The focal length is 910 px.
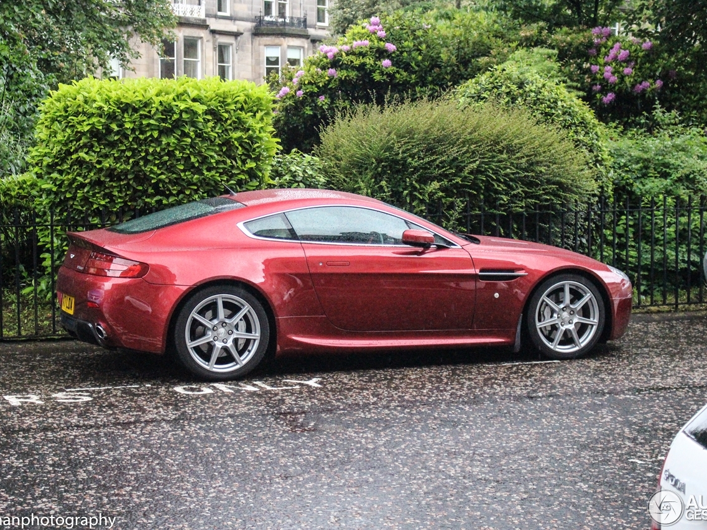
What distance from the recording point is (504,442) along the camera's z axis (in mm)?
5196

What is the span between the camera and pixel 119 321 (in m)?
6.55

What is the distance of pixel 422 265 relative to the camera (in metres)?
7.28

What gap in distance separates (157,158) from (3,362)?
267cm

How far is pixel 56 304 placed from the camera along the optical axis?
9.47m

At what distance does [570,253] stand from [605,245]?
15.4ft

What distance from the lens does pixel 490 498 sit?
4.28 m

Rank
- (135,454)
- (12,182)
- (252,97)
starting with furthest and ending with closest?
(12,182), (252,97), (135,454)

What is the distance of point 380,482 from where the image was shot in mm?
4490

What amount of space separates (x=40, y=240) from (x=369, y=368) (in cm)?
413

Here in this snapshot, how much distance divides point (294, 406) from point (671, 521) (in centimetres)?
379

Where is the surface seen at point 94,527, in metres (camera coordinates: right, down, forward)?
(-1.10, 1.12, 3.87)

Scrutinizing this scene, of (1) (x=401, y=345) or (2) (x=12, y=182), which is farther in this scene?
(2) (x=12, y=182)

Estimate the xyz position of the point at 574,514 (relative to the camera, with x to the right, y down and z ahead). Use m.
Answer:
(0.99, 1.11, 4.09)

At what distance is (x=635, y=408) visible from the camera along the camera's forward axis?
6.02 metres

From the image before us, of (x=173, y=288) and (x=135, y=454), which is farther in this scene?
(x=173, y=288)

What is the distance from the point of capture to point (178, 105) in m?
9.13

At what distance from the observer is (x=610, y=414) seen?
5843 millimetres

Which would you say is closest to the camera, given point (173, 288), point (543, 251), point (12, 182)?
point (173, 288)

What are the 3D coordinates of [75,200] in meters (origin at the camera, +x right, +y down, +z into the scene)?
(-2.85, -0.66, 9.30)

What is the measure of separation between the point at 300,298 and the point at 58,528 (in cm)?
332

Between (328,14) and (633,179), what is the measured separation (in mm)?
32667

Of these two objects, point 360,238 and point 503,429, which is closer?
point 503,429
